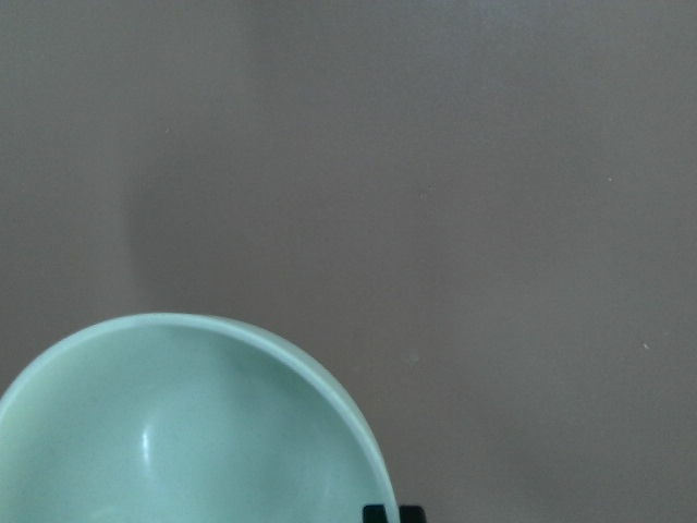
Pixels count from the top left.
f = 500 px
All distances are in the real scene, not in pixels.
Measured point to point, the spot at (276, 150) and the spot at (63, 401) are 17.2 centimetres apart.
The range from the camera to the spot at (623, 70) is 26.1 centimetres.
Taking depth into account, the spot at (229, 128) and the spot at (516, 389) are 22.4 centimetres apart.
The depth of the spot at (352, 476) is 20.0 centimetres.
From where the picture was taken, the spot at (276, 150) is about 29.5 centimetres away.
Weighing the spot at (516, 389) against the spot at (63, 401) for camera distance, the nearer is the spot at (63, 401).
The spot at (505, 132) lies at a distance from the spot at (352, 476) of about 19.1 centimetres.
